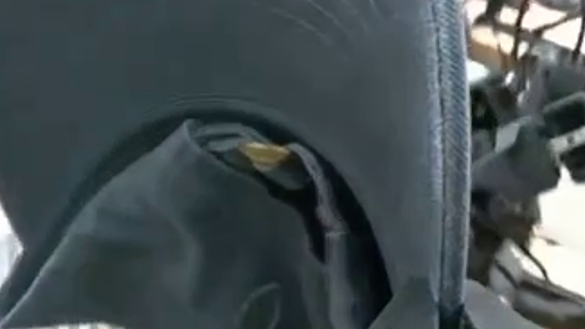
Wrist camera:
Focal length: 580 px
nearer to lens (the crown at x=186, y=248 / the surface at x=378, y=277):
surface at x=378, y=277
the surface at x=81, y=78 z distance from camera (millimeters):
181
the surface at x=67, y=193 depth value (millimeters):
195
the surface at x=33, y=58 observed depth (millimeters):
179
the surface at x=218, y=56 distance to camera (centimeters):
17.0
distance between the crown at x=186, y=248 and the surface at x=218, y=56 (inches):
2.3
